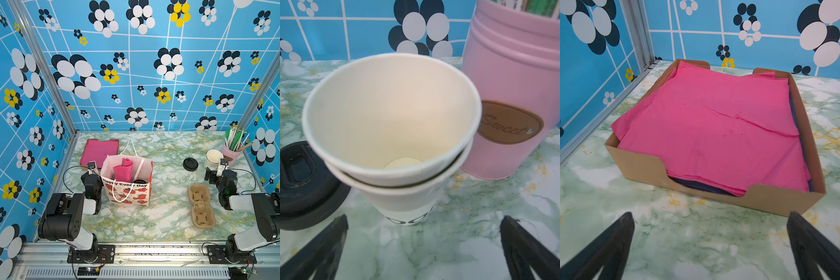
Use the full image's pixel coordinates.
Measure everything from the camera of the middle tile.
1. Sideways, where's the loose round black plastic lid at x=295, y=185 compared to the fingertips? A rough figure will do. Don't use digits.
left: twelve centimetres
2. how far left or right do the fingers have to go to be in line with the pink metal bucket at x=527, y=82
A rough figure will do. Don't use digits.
right: seven centimetres
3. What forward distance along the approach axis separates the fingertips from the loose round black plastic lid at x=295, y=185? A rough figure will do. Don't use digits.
five centimetres
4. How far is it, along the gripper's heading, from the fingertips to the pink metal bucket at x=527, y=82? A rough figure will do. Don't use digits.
four centimetres
